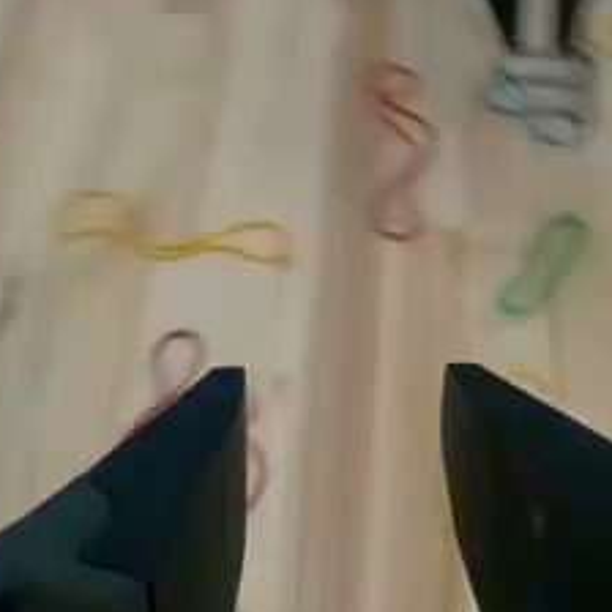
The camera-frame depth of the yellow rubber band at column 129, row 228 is 53.1 centimeters.
